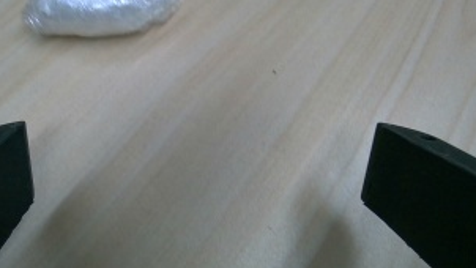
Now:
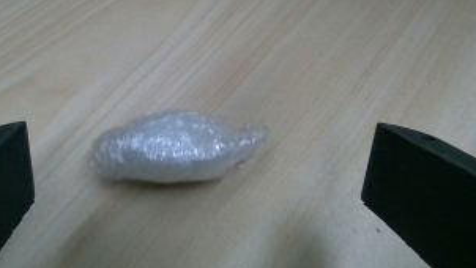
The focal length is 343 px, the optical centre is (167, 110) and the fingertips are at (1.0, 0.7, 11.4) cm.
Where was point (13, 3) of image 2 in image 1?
out of view
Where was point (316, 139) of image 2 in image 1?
[230, 6]
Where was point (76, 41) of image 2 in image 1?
out of view
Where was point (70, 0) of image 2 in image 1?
out of view
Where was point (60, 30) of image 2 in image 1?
out of view
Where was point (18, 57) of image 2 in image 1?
out of view
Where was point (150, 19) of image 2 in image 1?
out of view
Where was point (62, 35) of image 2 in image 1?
out of view
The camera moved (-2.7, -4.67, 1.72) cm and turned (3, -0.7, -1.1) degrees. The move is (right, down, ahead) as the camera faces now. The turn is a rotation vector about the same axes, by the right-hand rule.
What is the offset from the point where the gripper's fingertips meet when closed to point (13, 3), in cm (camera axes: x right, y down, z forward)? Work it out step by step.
In image 1: out of view, so can't triangulate
Depth ≈ 16.8 cm
Right of the camera = (x − centre x) × depth ÷ focal length = (13 − 167) × 16.8 ÷ 343 = -7.5 cm
Down from the camera = (y − centre y) × depth ÷ focal length = (3 − 110) × 16.8 ÷ 343 = -5.2 cm
From the fingertips = (right, down, depth) − fingertips = (-7.5, -5.2, 16.8) − (1.0, 0.7, 11.4) = (-8.5, -5.9, 5.4) cm
Is that point where the fingertips would close? no
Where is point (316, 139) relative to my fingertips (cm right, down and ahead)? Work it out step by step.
In image 1: (230, 6)
Lens distortion: small
With the camera's turn undone = (230, 6) rotated by (-3, 0.7, 1.1) degrees = (235, 26)
Parallax in y = 26 − 139 = -113 px
Pixels from centre = 26 − 110 = -84 px
Depth = (focal length × move down − pixels from centre × move ahead) ÷ parallax = (343 × (-4.67) − (-84) × 1.72) ÷ (-113) = (-1601.81 − (-144.48)) ÷ (-113) = -1457.33 ÷ (-113) = 12.9 cm
Right of the camera = (x − centre x) × depth ÷ focal length = (316 − 167) × 12.9 ÷ 343 = 5.6 cm
Down from the camera = (y − centre y) × depth ÷ focal length = (139 − 110) × 12.9 ÷ 343 = 1.1 cm
From the fingertips = (right, down, depth) − fingertips = (5.6, 1.1, 12.9) − (1.0, 0.7, 11.4) = (4.6, 0.4, 1.5) cm
Is that point where the fingertips would close? maybe
